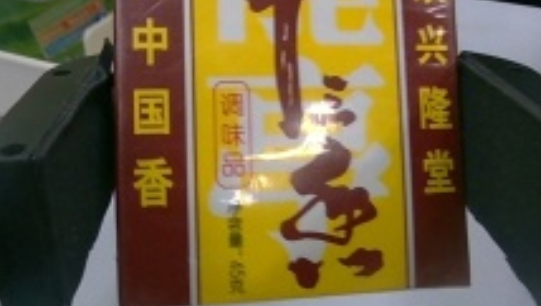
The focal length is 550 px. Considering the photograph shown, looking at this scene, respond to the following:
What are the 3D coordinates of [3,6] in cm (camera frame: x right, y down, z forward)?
(-11.3, -6.2, 22.4)

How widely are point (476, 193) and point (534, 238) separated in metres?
0.01

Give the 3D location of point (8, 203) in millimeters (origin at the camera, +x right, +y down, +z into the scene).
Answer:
(-35, 7, 72)

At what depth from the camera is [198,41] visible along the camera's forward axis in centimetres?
9.3

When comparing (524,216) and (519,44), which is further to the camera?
(519,44)

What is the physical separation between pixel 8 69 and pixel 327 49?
181 mm

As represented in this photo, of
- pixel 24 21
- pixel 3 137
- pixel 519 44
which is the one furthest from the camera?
pixel 519 44

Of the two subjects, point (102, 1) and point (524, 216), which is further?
point (102, 1)

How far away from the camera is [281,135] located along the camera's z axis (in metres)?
0.10

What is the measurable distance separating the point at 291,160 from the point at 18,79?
180 mm

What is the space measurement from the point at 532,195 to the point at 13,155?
7.5cm

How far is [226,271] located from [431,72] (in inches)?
1.98

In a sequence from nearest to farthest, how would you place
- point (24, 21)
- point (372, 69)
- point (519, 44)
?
point (372, 69) → point (24, 21) → point (519, 44)

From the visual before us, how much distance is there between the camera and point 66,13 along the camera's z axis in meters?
0.24

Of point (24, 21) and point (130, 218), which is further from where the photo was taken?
point (24, 21)

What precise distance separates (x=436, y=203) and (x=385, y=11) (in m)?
0.04

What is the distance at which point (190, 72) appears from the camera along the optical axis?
0.304 feet

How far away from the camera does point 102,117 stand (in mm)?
95

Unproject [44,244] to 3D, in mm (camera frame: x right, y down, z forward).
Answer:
(-31, 13, 75)

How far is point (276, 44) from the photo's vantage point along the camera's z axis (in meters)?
0.10

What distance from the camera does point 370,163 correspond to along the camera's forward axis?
97 mm

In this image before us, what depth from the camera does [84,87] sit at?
0.09 m

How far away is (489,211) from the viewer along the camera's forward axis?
9.6cm
